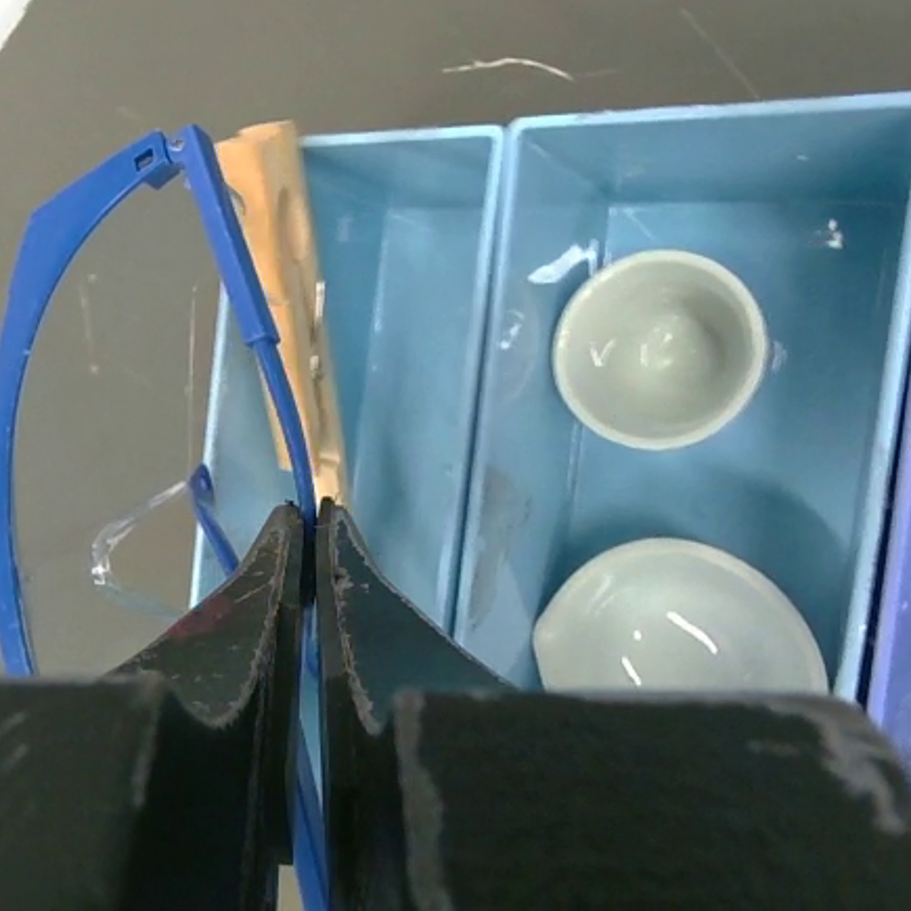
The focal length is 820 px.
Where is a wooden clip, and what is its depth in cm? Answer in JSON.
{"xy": [262, 158], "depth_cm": 18.6}
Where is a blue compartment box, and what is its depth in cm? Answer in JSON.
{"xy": [798, 193], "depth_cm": 19.4}
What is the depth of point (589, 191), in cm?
20.6
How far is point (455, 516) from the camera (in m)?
0.18
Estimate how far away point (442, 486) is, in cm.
25.6
